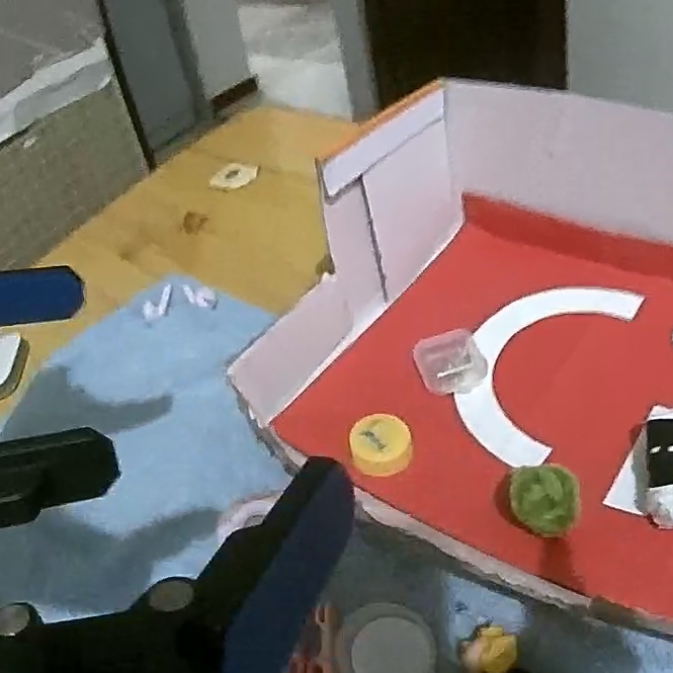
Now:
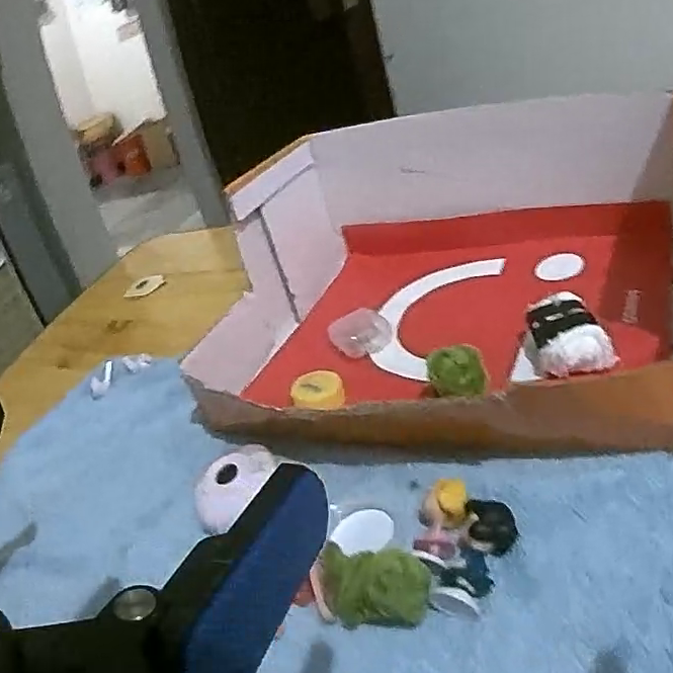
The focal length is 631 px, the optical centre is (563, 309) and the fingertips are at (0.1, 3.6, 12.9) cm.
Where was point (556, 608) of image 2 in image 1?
out of view
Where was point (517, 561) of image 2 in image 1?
out of view
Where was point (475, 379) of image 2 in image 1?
[562, 515]
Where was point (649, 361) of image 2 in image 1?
out of view
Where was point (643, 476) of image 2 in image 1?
out of view
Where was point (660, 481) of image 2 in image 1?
out of view
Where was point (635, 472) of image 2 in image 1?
out of view
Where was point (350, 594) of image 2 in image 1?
out of view
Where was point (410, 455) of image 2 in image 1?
[465, 568]
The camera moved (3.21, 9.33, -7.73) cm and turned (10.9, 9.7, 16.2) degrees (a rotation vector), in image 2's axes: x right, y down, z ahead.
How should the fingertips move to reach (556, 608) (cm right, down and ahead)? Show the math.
Match in image 1: out of view, so can't triangulate
Depth ≈ 21.7 cm
Right of the camera ≈ -0.3 cm
Down from the camera ≈ 11.2 cm
Offset = (right, down, depth) − fingertips = (-0.3, 11.2, 21.7) − (0.1, 3.6, 12.9) = (-0.4, 7.6, 8.8) cm
Would the fingertips close on that exact spot? no
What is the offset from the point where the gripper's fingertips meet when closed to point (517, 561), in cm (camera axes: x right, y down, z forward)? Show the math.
Match in image 1: out of view, so can't triangulate
Depth ≈ 23.7 cm
Right of the camera ≈ -1.8 cm
Down from the camera ≈ 10.0 cm
Offset = (right, down, depth) − fingertips = (-1.8, 10.0, 23.7) − (0.1, 3.6, 12.9) = (-1.9, 6.4, 10.8) cm
Would the fingertips close on that exact spot? no
